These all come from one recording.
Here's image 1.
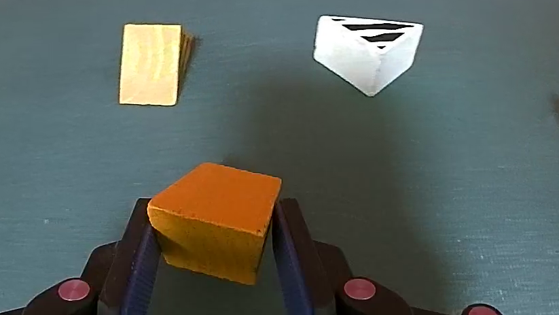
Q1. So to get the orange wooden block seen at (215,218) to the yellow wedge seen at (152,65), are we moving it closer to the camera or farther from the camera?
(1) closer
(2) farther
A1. 2

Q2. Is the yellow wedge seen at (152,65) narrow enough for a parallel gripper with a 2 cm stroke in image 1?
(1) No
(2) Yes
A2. 1

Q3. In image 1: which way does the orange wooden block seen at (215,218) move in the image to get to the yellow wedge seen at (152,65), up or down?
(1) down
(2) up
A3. 2

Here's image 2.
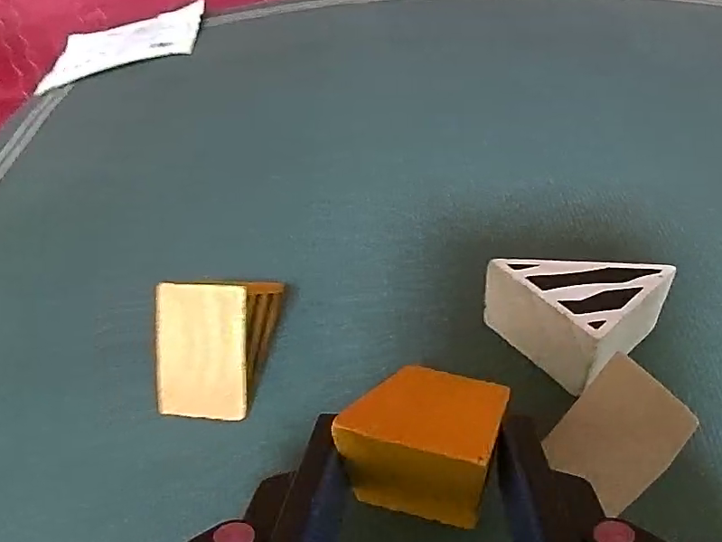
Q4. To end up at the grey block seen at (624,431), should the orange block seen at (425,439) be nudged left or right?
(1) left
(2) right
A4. 2

